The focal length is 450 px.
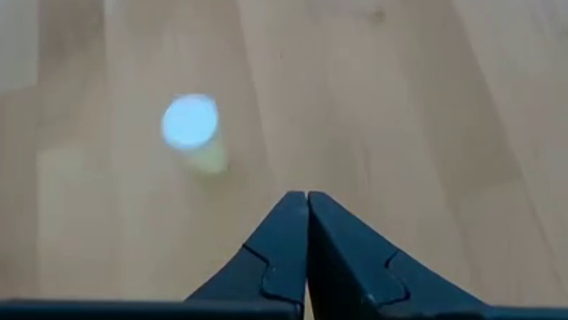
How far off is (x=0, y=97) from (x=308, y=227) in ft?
0.932

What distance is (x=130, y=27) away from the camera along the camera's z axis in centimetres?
30.2

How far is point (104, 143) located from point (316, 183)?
0.133m

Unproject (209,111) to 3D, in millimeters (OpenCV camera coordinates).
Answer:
(-35, -23, 212)

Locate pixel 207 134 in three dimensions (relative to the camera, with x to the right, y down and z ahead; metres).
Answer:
(-0.035, -0.012, 0.208)

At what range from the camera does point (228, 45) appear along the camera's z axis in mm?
296

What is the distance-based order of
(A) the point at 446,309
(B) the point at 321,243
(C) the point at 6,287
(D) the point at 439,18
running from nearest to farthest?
(A) the point at 446,309
(B) the point at 321,243
(C) the point at 6,287
(D) the point at 439,18

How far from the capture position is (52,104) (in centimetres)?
28.6

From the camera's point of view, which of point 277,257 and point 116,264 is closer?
point 277,257

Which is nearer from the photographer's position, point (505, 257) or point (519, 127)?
point (505, 257)

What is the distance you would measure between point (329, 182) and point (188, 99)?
0.324ft

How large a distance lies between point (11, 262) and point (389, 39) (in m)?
0.267

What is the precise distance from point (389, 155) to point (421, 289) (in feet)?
0.698

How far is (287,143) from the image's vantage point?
0.899 ft

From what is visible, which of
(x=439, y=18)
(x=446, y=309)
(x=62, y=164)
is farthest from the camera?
(x=439, y=18)

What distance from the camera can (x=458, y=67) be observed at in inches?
11.29

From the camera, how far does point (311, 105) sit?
11.07 inches

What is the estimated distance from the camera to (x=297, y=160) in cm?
27.1

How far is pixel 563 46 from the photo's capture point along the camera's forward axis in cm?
29.0

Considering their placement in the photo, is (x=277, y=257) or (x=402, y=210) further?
(x=402, y=210)

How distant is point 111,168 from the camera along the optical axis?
0.271 meters

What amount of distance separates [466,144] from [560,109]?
0.063m

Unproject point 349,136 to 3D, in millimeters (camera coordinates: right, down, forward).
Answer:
(39, -15, 275)
